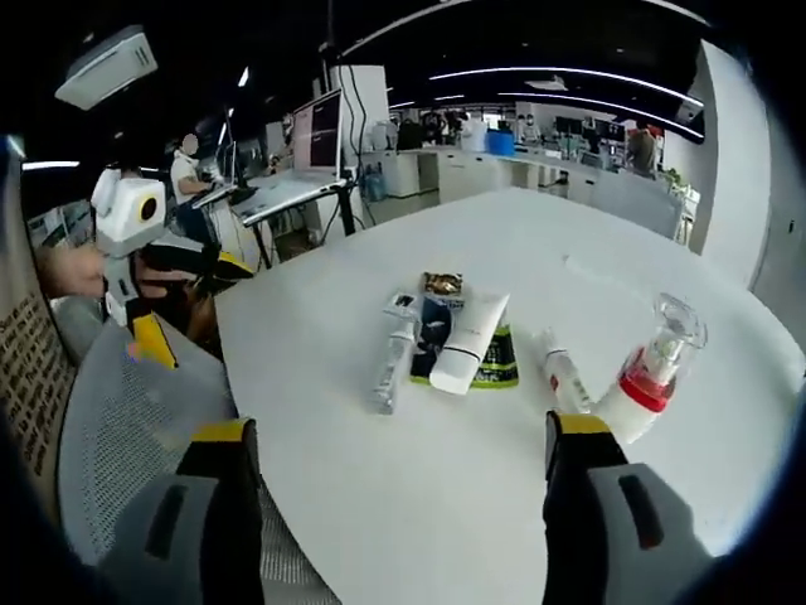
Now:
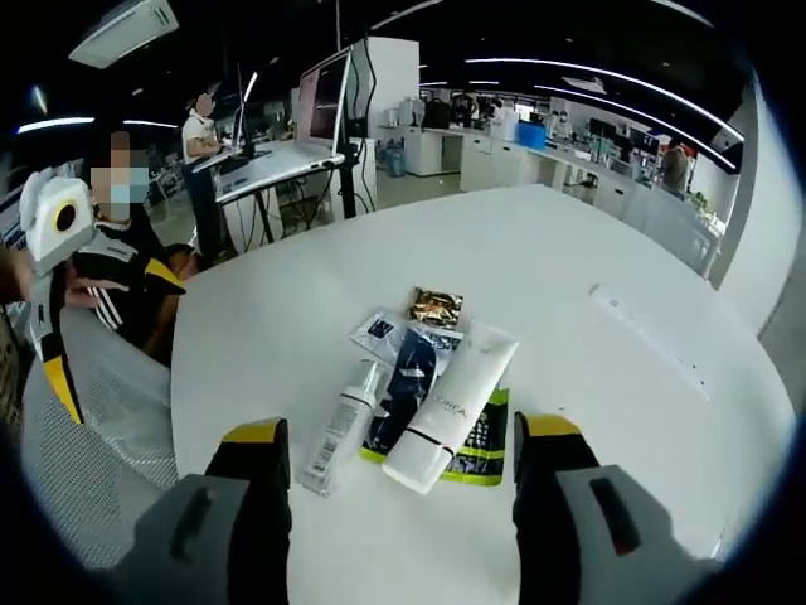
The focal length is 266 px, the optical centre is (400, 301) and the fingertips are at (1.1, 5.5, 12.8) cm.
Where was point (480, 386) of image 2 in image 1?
[487, 319]
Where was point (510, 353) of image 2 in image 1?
[505, 301]
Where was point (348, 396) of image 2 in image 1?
[394, 336]
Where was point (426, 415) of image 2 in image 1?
[453, 339]
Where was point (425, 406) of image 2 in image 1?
[450, 336]
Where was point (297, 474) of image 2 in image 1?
[366, 395]
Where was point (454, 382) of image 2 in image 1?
[467, 318]
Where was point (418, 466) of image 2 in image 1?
[456, 371]
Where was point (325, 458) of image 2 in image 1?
[388, 376]
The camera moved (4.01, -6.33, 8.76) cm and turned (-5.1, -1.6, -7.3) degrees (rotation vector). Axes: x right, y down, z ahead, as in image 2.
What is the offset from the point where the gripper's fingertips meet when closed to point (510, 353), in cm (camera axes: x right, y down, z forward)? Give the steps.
Match in image 1: (505, 301)
Lens distortion: small
With the camera's turn undone = (505, 301) rotated by (5.1, 1.6, 7.3) degrees = (515, 291)
Parallax in y = 291 − 353 = -62 px
Pixels from centre = 291 − 301 = -10 px
Depth = (focal length × move down − pixels from centre × move ahead) ÷ parallax = (266 × (-6.33) − (-10) × 8.76) ÷ (-62) = (-1683.78 − (-87.6)) ÷ (-62) = -1596.18 ÷ (-62) = 25.7 cm
Right of the camera ≈ 11.4 cm
Down from the camera ≈ 5.4 cm
From the fingertips = (right, down, depth) − fingertips = (11.4, 5.4, 25.7) − (1.1, 5.5, 12.8) = (10.3, -0.1, 12.9) cm
Would the fingertips close on that exact spot? no
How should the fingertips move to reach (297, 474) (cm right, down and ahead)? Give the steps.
Match in image 1: (366, 395)
Lens distortion: too large to triangulate
Depth ≈ 14.9 cm
Right of the camera ≈ -7.3 cm
Down from the camera ≈ 12.3 cm
From the fingertips = (right, down, depth) − fingertips = (-7.3, 12.3, 14.9) − (1.1, 5.5, 12.8) = (-8.4, 6.8, 2.1) cm
Would the fingertips close on that exact spot? no
